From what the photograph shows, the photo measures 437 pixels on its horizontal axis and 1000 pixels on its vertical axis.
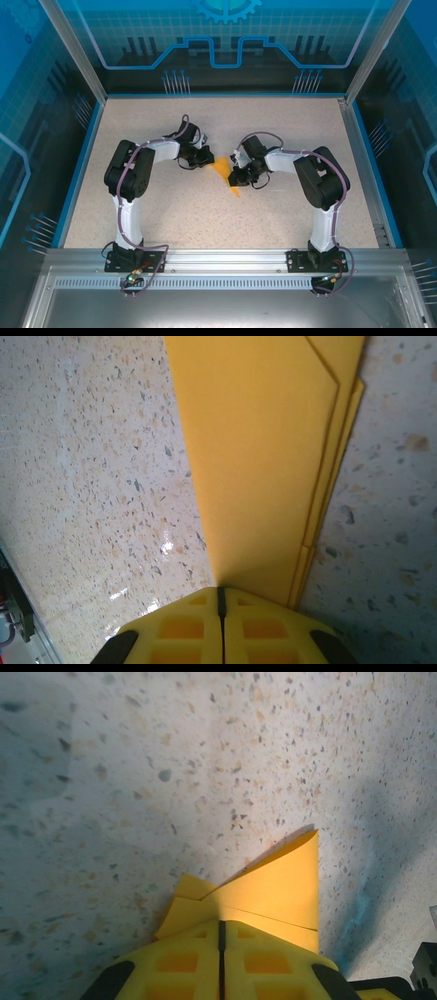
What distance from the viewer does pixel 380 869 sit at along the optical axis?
18.3 centimetres

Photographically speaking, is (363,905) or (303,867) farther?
(363,905)

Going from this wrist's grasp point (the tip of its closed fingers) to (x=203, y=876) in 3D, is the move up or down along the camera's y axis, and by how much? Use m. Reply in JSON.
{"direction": "up", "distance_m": 0.021}

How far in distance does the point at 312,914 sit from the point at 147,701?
115mm

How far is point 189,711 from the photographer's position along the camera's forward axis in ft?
0.222

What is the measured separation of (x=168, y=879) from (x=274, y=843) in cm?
4.5

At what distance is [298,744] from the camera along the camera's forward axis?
0.097m

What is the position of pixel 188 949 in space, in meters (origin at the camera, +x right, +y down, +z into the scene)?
(-0.008, 0.030, 0.070)

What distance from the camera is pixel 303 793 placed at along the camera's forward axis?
0.106 metres

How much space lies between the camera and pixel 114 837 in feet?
0.210

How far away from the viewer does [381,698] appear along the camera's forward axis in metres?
0.125

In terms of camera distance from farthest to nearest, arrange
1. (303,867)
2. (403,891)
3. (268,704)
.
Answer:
(403,891)
(303,867)
(268,704)

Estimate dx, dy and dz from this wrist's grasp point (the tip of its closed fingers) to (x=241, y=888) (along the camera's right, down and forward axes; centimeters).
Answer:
(0.7, -1.6, 0.1)

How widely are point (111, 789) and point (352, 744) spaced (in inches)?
4.27

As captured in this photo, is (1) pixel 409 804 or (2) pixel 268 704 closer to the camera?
(2) pixel 268 704

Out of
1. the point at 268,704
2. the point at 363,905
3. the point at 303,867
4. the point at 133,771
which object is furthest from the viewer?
the point at 363,905

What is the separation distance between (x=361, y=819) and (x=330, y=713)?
0.218 feet

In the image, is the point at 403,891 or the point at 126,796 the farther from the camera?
the point at 403,891

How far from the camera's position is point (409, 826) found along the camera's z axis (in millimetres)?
200

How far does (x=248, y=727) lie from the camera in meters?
0.080

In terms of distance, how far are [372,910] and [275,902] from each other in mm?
130

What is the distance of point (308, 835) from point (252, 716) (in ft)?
0.186

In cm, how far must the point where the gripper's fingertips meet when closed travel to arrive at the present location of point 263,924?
2.2

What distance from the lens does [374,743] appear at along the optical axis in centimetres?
13.2

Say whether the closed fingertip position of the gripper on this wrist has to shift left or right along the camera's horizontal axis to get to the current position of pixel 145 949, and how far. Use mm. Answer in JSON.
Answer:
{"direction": "left", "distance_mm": 20}

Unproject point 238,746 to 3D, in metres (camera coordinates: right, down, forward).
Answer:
(0.006, -0.027, 0.080)

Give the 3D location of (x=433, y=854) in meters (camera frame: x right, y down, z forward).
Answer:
(0.223, 0.019, 0.271)
